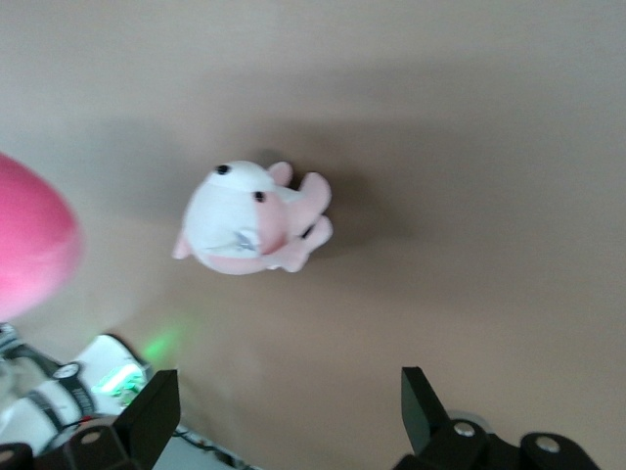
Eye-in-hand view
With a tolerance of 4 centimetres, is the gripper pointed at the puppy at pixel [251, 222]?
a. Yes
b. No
b
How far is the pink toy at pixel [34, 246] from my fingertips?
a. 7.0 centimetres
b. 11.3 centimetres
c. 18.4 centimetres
c
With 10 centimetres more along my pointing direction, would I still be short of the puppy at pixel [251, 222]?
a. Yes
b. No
a
